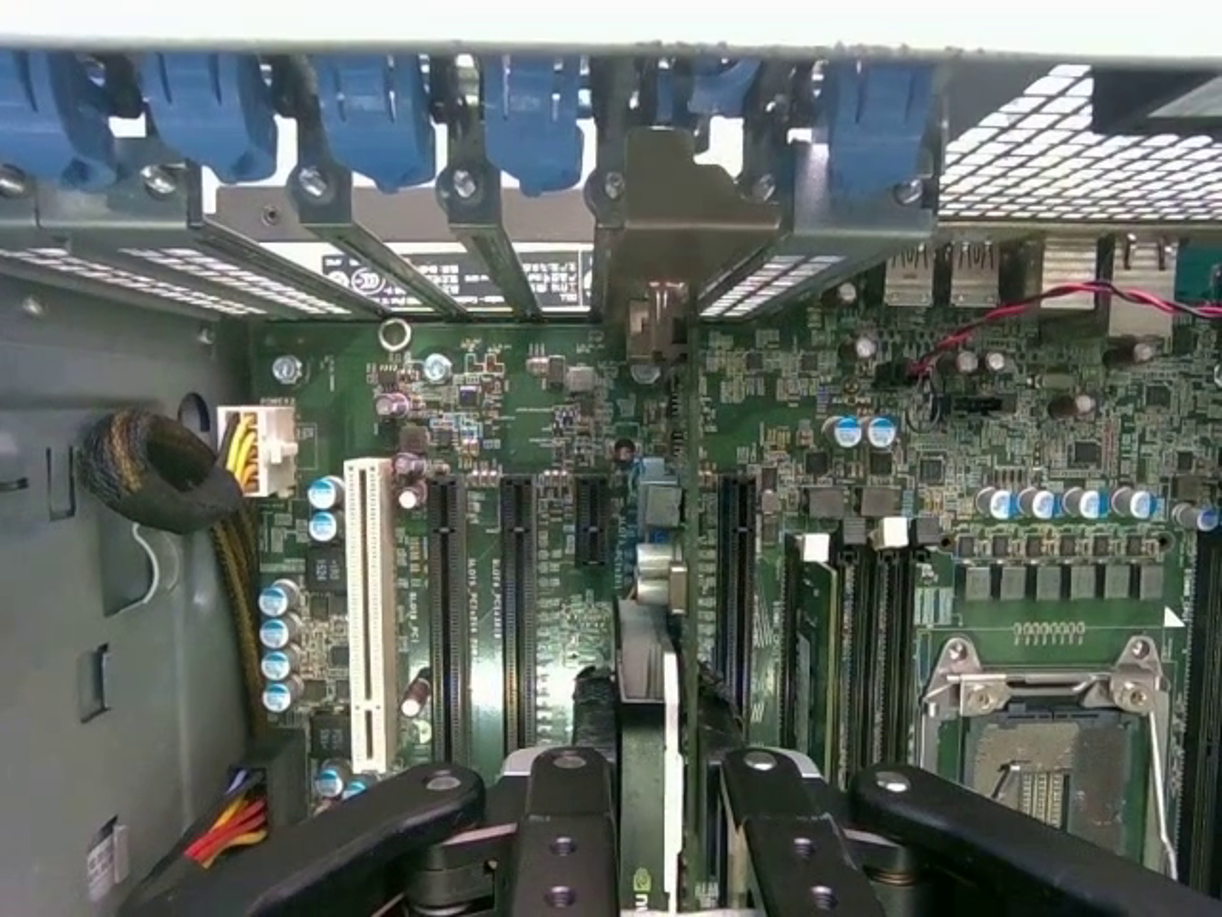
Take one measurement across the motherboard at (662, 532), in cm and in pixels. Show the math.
Actual size ≈ 27.1 cm
Opposite edges: (273, 498), (1195, 579)
Apparent size = sqrt((1195 - 273)^2 + (579 - 498)^2) = 926 px
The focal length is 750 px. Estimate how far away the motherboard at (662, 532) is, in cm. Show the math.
Depth = focal length * actual size / apparent size = 750 * 27.1 / 926 = 21.9 cm
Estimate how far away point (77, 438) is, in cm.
14.9
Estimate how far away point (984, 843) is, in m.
0.084
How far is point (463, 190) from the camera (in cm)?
10.1
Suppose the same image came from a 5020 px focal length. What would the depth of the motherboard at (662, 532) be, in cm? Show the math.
Depth = focal length * actual size / apparent size = 5020 * 27.1 / 926 = 146.9 cm
